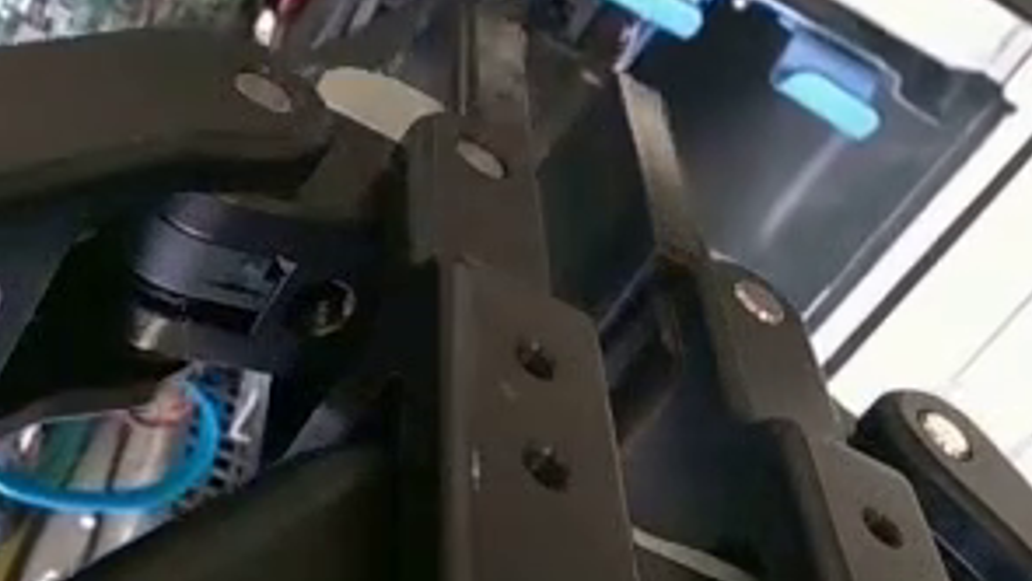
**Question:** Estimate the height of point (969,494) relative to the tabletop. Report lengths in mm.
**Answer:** around 252 mm

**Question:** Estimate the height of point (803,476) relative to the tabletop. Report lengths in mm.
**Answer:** around 262 mm

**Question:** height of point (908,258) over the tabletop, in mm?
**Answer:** around 161 mm

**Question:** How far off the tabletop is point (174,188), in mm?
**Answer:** around 244 mm

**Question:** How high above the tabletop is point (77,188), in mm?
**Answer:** around 251 mm

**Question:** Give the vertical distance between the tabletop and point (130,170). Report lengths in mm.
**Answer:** around 247 mm

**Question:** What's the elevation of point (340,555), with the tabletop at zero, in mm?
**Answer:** around 275 mm

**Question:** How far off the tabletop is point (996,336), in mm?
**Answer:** around 0 mm

